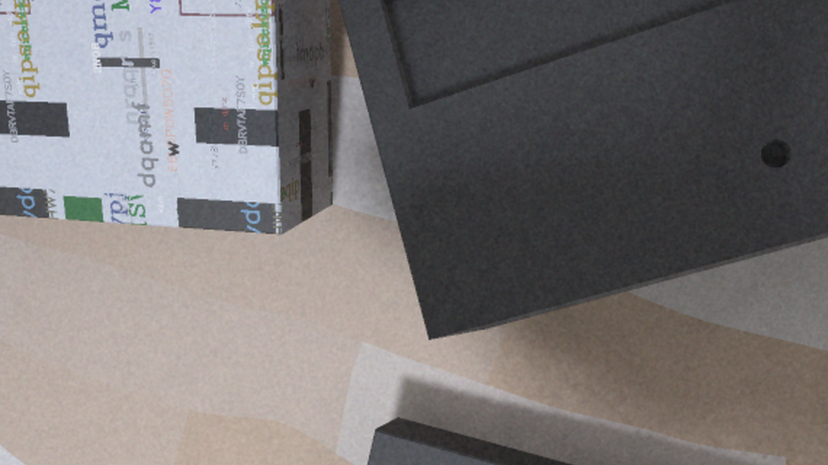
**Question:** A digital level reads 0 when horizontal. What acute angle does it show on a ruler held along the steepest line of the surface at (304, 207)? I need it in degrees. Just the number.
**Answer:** 90

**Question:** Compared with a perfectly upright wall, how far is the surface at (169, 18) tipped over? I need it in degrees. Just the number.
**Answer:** 73

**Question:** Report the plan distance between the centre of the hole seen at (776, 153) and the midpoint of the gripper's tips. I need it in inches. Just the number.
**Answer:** 3

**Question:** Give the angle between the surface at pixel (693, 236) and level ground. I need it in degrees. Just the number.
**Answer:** 0

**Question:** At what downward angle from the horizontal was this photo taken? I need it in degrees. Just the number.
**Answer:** 77

